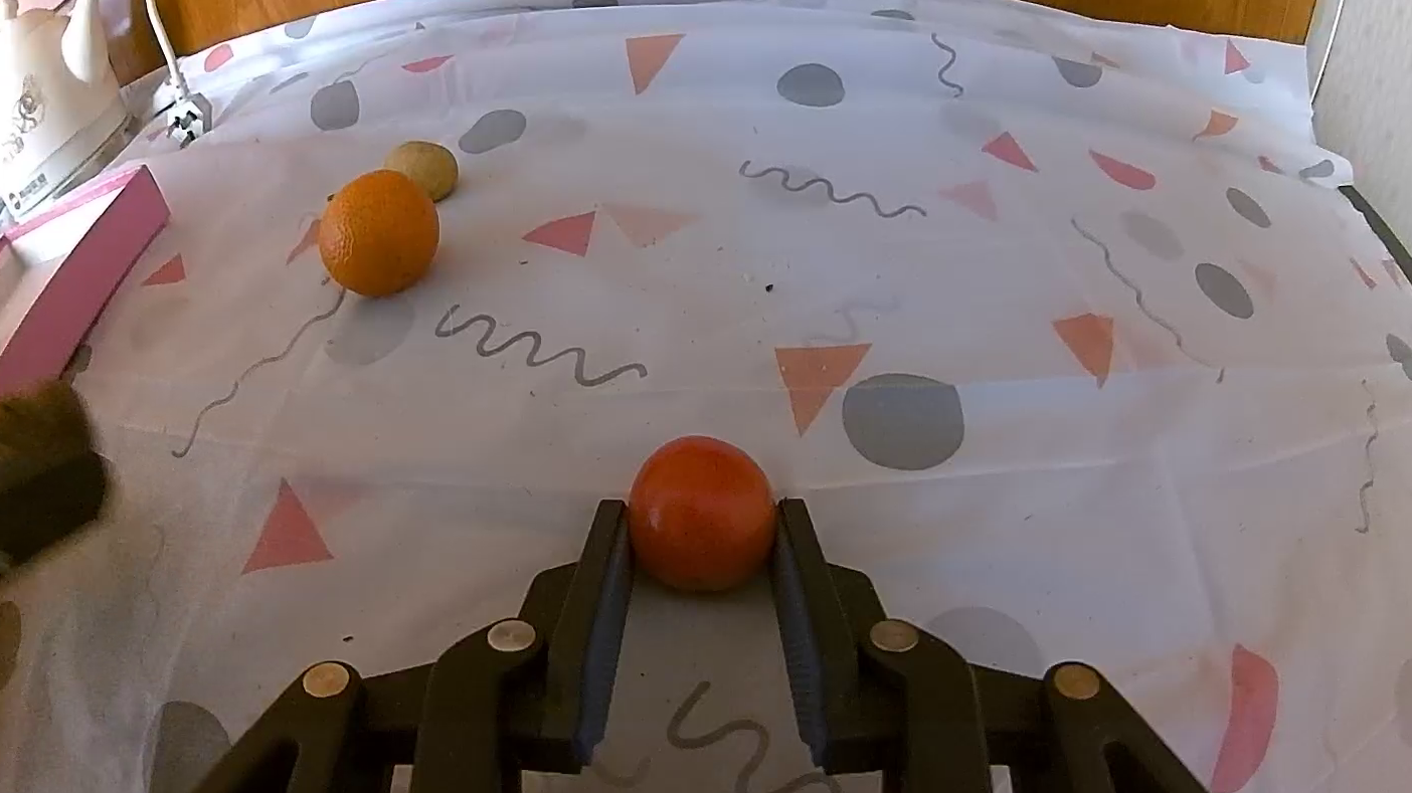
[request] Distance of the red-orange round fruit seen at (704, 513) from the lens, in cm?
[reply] around 10.7 cm
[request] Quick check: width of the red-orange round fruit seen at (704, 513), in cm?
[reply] around 2.7 cm
